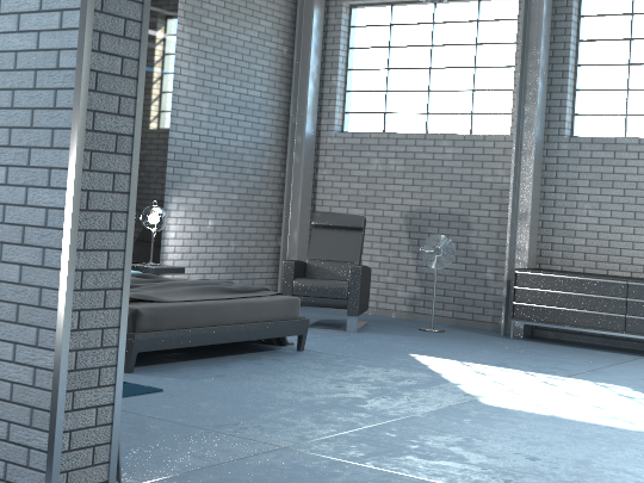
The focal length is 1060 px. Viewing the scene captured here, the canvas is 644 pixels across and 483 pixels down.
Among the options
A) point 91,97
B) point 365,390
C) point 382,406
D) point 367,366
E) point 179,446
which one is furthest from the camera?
point 367,366

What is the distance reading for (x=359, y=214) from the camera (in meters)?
11.8

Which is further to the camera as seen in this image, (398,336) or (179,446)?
(398,336)

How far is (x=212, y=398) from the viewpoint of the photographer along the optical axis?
622cm

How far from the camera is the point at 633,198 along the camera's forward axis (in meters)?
10.00

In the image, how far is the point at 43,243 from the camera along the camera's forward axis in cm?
387

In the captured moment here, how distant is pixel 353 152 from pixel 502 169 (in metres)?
1.86

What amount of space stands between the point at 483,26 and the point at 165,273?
432cm

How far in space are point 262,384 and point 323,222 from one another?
4.03m

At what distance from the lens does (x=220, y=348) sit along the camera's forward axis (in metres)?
8.29

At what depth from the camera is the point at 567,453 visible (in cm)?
533

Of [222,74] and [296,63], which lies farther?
[296,63]

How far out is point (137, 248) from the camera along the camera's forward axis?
10.1 meters

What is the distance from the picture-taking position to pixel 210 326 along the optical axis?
755 cm

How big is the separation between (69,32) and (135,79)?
0.30 meters

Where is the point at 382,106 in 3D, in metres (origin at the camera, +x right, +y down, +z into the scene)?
(0.68, -1.53, 11.88)

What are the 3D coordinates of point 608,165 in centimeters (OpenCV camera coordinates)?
(278, -74, 1014)

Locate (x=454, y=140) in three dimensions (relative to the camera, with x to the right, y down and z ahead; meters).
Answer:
(1.41, -1.07, 11.12)

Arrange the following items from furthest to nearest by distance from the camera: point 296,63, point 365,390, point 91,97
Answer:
point 296,63 → point 365,390 → point 91,97

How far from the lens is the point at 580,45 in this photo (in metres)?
10.5

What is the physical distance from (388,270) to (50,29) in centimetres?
798

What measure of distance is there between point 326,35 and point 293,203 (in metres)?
1.98

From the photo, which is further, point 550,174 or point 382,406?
point 550,174
